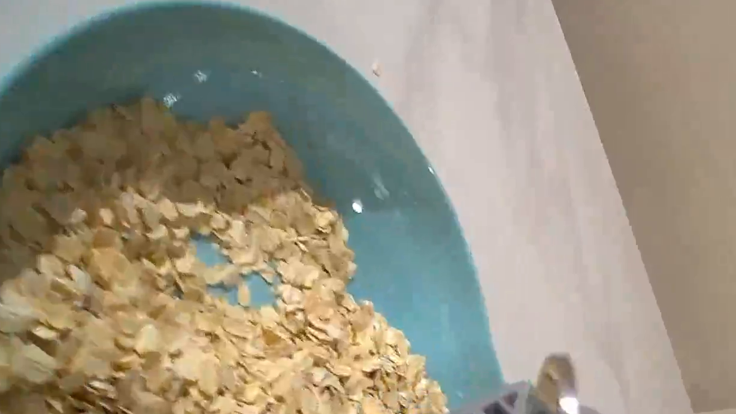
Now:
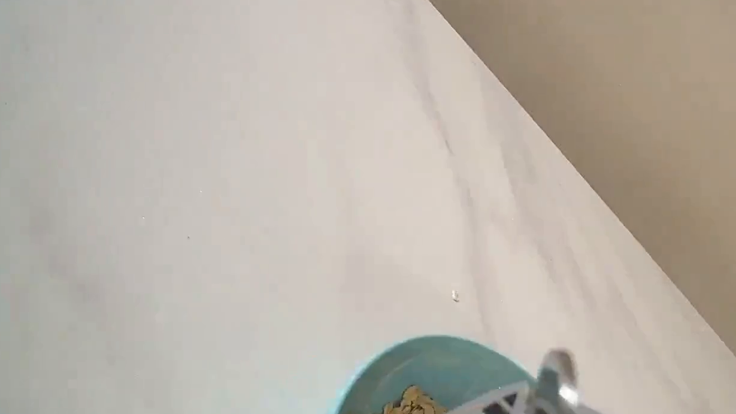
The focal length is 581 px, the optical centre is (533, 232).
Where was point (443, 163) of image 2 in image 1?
out of view
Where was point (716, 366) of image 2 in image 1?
[636, 301]
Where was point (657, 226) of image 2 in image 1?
[627, 145]
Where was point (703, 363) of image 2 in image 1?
[625, 292]
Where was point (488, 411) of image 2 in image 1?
on the gripper
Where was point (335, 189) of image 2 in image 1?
out of view
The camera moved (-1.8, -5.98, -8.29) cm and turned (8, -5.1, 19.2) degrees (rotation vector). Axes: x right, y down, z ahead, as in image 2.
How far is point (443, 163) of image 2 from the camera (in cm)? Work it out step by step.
Match in image 1: out of view, so can't triangulate
Depth by eye ≈ 51.2 cm
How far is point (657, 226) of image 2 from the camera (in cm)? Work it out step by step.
Match in image 1: (627, 145)
Lens distortion: small
With the camera's turn undone = (627, 145) rotated by (-8, 5.1, -19.2) degrees = (658, 190)
Disparity in y = 190 - 226 = -36 px
Pixels from centre = 190 - 232 = -42 px
Depth = (focal length × move down - pixels from centre × move ahead) / disparity = (581 × (-5.98) - (-42) × (-8.29)) / (-36) = (-3474.38 - 348.18) / (-36) = -3822.56 / (-36) = 106.2 cm
